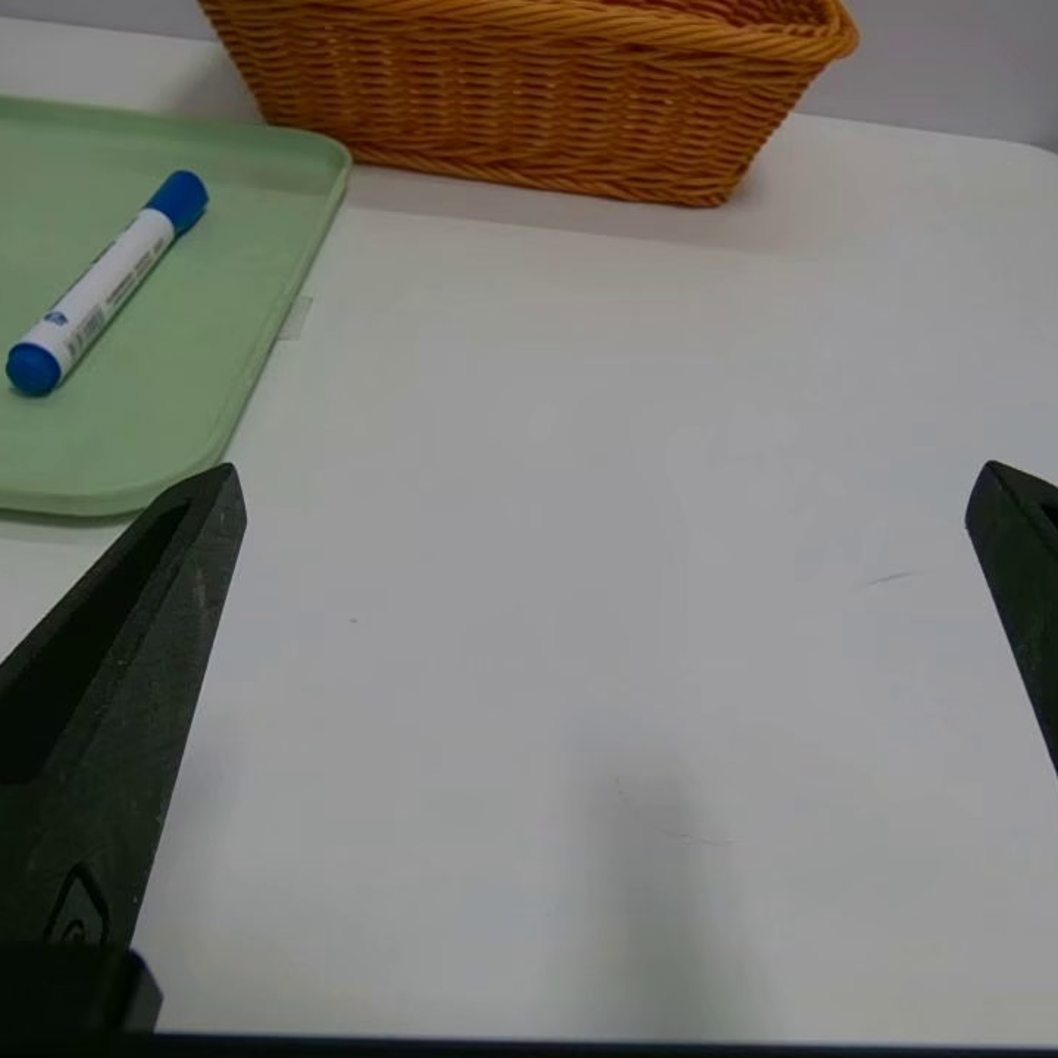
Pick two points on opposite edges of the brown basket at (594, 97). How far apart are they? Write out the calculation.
True span ~ 24.1 cm
Opposite edges: (259, 102), (794, 102)
Span in pixels = 794 - 259 = 535 px
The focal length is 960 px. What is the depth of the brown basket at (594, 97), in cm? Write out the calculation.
Distance = focal length * true span / span in pixels = 960 * 24.1 / 535 = 43.2 cm
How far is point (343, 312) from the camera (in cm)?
35.5
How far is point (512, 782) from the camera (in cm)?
21.4
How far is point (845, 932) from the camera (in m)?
0.195
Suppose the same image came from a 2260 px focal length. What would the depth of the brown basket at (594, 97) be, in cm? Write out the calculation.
Distance = focal length * true span / span in pixels = 2260 * 24.1 / 535 = 101.8 cm
